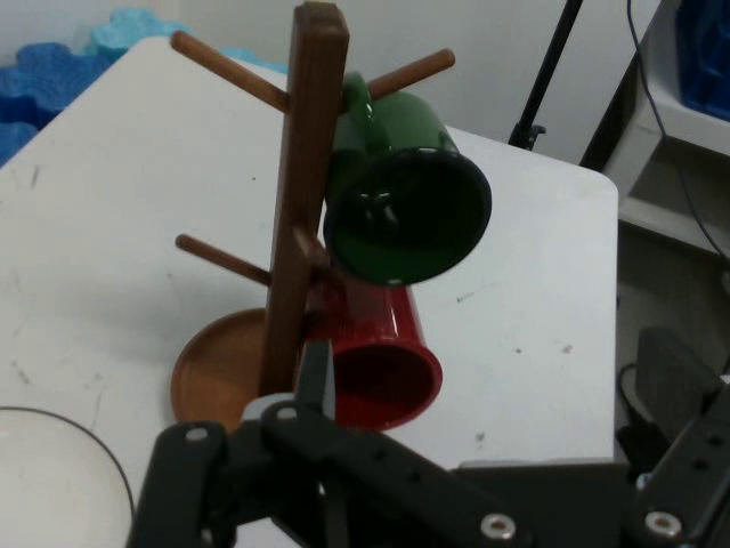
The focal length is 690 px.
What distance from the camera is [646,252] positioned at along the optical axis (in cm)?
157.5

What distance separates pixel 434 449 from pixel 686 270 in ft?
4.06

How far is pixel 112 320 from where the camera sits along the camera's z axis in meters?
0.55

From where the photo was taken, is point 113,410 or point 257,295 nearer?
point 113,410

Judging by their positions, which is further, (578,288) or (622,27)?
(622,27)

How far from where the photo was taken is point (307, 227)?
391mm

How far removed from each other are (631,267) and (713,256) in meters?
0.23

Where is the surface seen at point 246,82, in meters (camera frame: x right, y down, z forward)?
(-0.055, -0.089, 0.322)

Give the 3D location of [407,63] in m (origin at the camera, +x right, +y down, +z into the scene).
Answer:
(0.073, -0.362, 1.195)

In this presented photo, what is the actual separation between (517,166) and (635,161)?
538 millimetres

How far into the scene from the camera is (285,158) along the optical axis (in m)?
0.36

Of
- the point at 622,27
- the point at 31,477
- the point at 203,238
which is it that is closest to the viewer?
the point at 31,477

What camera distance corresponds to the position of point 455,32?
1.14 m

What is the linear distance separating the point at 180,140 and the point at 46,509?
0.40 m

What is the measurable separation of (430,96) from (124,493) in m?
0.95

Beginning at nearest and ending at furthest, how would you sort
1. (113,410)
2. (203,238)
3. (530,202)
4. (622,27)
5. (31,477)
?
1. (31,477)
2. (113,410)
3. (203,238)
4. (530,202)
5. (622,27)

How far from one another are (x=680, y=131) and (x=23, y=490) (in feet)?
3.60

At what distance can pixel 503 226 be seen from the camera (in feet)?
2.36

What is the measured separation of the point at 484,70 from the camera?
1.18 metres

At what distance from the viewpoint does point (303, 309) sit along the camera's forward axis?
0.45m

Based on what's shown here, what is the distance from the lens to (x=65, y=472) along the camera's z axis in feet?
1.50

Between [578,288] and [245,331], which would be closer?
[245,331]

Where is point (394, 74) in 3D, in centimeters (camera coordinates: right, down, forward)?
(1.4, -9.8, 34.2)
